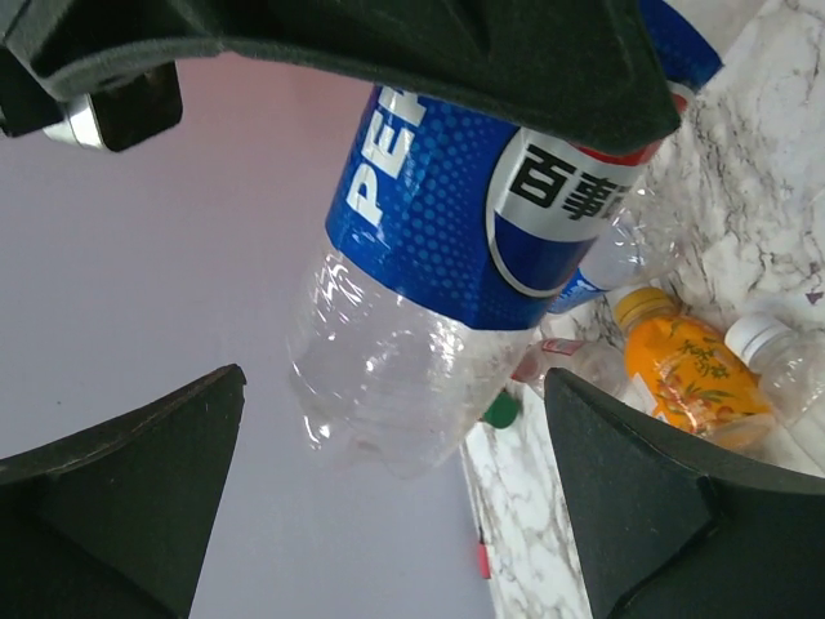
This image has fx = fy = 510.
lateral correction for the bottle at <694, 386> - right
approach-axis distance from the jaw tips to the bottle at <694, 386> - 8.2 centimetres
